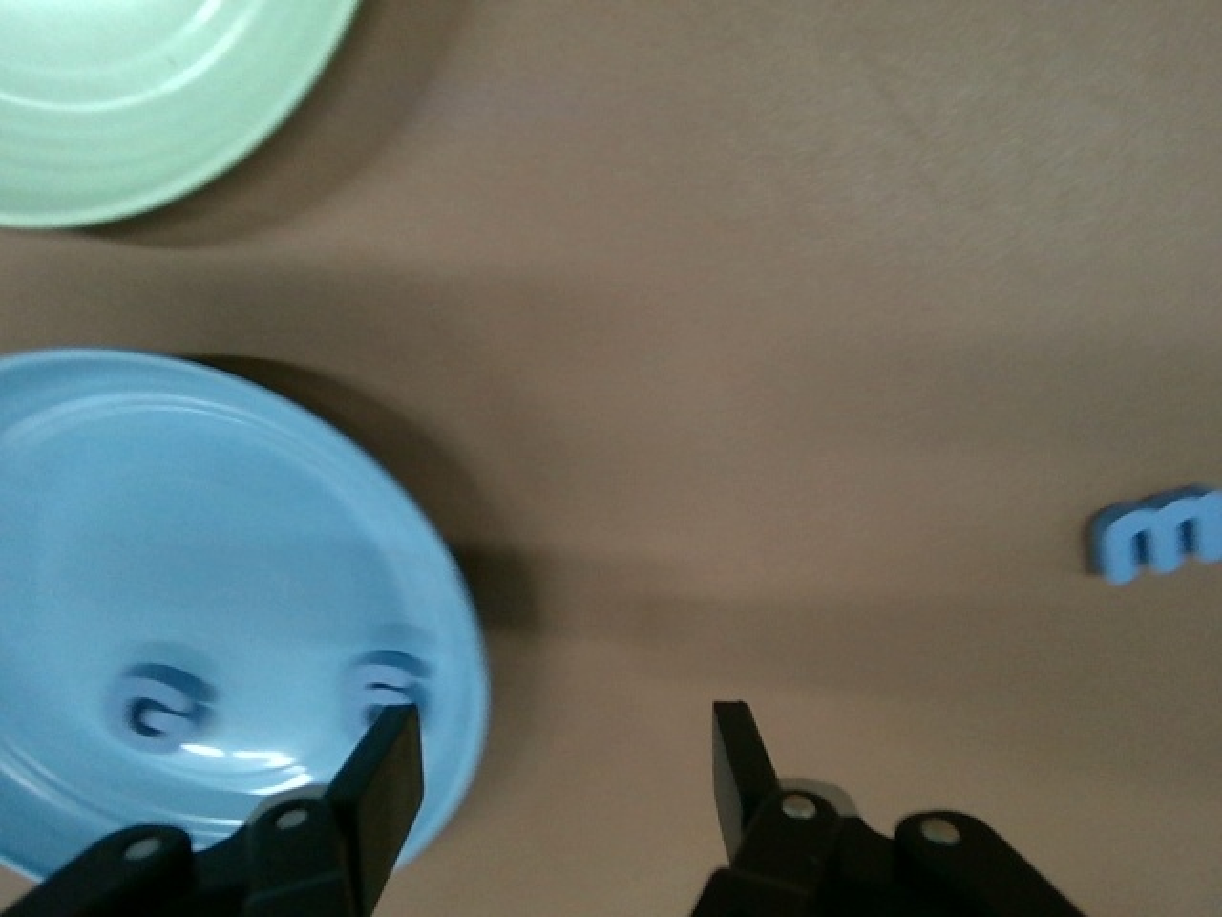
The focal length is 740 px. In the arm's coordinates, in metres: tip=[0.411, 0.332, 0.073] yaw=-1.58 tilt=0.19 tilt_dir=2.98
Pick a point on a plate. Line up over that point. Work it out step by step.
Plate: pixel (226, 587)
Going straight down, the gripper lands at: (586, 573)
Offset right in the picture: about -0.116 m
Offset up in the picture: about -0.002 m
Picture right, in the arm's axes = (cos(yaw), sin(yaw)) = (cos(-1.58), sin(-1.58)) = (-0.009, -1.000)
Picture up, in the arm's axes = (-sin(yaw), cos(yaw)) = (1.000, -0.009)
Move = offset right * picture right + offset up * picture up = -0.116 * (-0.009, -1.000) + (-0.002) * (1.000, -0.009) = (-0.001, 0.116) m
Target = tip + move = (0.411, 0.332) + (-0.001, 0.116) = (0.410, 0.448) m
Length of the move = sqrt((-0.001)^2 + 0.116^2) = 0.116 m
Lined up before moving (within 0.02 m)? 0.116 >= 0.02, so no
